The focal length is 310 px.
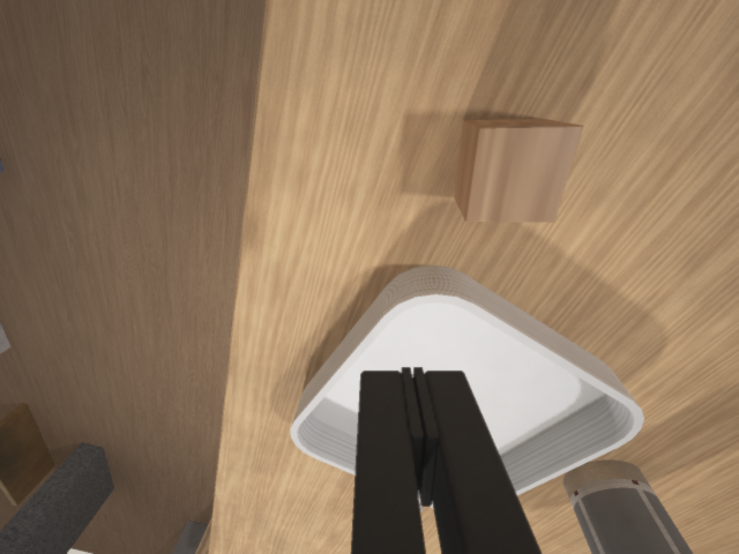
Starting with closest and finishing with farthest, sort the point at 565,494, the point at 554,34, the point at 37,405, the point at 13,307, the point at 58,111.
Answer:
the point at 554,34, the point at 565,494, the point at 58,111, the point at 13,307, the point at 37,405

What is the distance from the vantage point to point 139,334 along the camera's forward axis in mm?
1365

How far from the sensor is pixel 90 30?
0.79 metres

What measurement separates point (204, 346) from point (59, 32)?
1.11m

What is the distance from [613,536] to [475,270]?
0.752 ft

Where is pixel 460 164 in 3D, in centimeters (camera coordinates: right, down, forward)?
(4.2, -5.3, 14.3)

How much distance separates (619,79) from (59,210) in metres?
1.54

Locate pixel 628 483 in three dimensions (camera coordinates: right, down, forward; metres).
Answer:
(0.205, 0.163, 0.242)

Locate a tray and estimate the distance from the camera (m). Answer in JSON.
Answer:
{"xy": [499, 369], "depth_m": 0.213}

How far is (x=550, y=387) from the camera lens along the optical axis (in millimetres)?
216

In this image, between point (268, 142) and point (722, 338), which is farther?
point (722, 338)

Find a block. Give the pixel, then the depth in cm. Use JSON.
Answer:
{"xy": [514, 169], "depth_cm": 11.5}

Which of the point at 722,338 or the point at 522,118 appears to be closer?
the point at 522,118

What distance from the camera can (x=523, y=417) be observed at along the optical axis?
235 mm

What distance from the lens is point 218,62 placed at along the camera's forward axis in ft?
2.64

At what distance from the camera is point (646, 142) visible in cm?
13.7

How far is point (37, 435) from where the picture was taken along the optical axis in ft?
6.20

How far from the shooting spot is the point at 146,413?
168.8 cm

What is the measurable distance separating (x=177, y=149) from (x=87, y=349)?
3.857 ft
